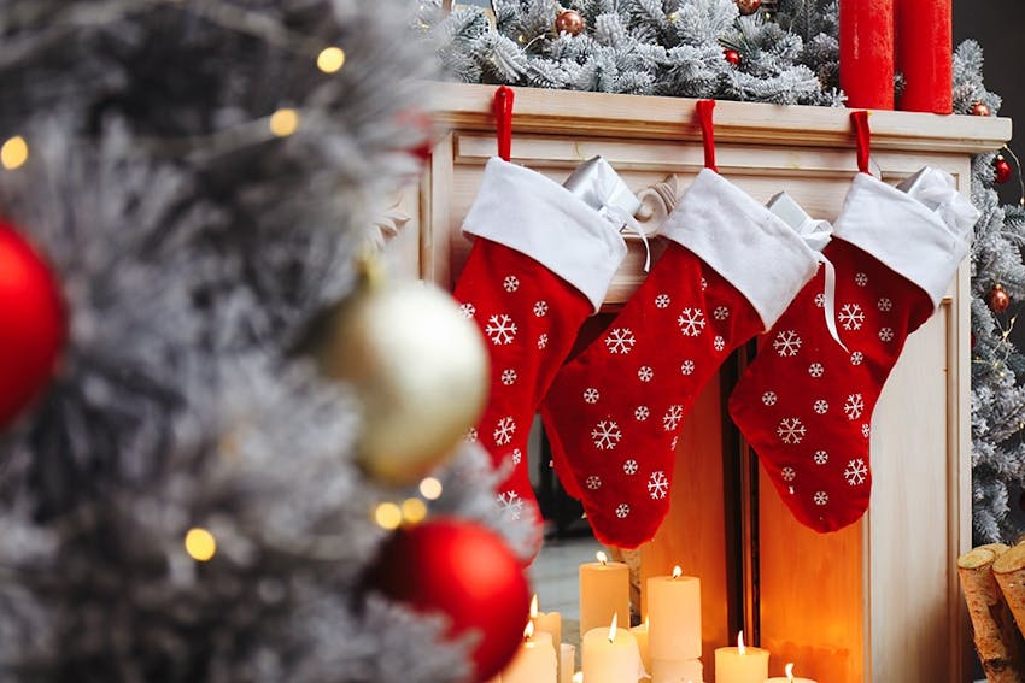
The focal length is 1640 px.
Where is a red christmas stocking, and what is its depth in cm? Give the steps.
Pixel: (531, 302)
Edge pixels: (509, 512), (542, 176)
Size in the image = sqrt((542 - 509)**2 + (512 - 176)**2) = 338 px
Real size ~ 34.0 cm
Distance from the camera = focal length * real size / size in the image = 1640 * 34.0 / 338 = 165.0 cm
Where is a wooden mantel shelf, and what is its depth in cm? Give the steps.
Pixel: (730, 122)
Edge pixels: (435, 102), (1009, 136)
Size in the image = sqrt((1009 - 435)**2 + (136 - 102)**2) = 575 px
Real size ~ 63.3 cm
Distance from the camera = focal length * real size / size in the image = 1640 * 63.3 / 575 = 180.5 cm
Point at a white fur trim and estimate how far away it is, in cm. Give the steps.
Pixel: (742, 243)
Edge pixels: (685, 193), (797, 292)
Size in the image = sqrt((797 - 685)**2 + (292 - 193)**2) = 149 px
Real size ~ 16.3 cm
Distance from the camera = focal length * real size / size in the image = 1640 * 16.3 / 149 = 179.4 cm
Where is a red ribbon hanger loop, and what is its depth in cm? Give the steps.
Pixel: (504, 121)
Edge pixels: (503, 86), (507, 160)
Size in the image = sqrt((507 - 503)**2 + (160 - 86)**2) = 74 px
Real size ~ 7.6 cm
Distance from the camera = focal length * real size / size in the image = 1640 * 7.6 / 74 = 168.4 cm
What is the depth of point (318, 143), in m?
0.985
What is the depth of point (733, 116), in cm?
181.6
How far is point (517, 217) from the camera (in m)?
1.643
